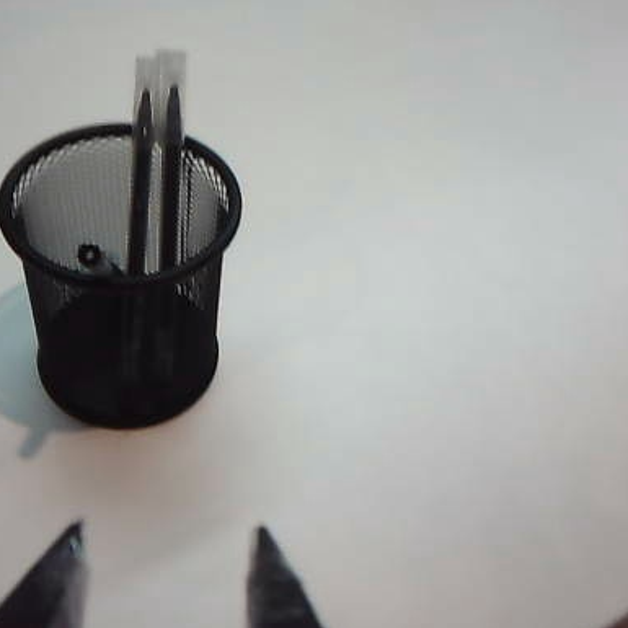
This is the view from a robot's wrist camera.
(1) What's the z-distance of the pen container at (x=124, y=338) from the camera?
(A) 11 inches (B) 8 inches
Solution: (A)
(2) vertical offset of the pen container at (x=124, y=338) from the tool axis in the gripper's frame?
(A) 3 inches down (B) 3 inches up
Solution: (A)
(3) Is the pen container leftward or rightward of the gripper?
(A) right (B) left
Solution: (B)
